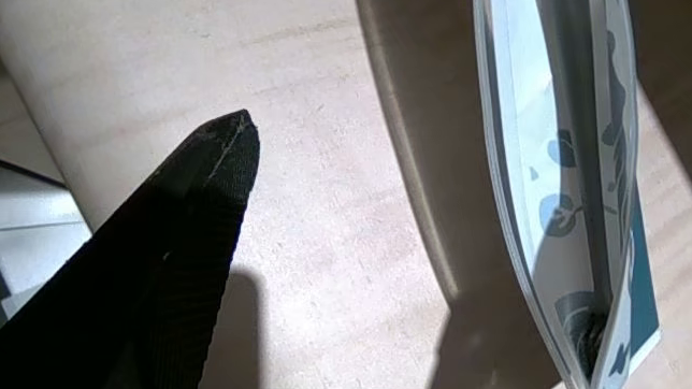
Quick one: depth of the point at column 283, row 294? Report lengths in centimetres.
Looks like 24.0cm.
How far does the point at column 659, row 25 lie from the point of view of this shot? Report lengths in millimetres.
Its depth is about 289mm.
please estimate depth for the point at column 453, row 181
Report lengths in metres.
It's roughly 0.258m from the lens.
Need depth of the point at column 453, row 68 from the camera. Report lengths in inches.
Estimated at 10.4in.
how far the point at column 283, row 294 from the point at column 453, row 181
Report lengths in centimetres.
Around 7.4cm.
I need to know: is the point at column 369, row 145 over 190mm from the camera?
Yes
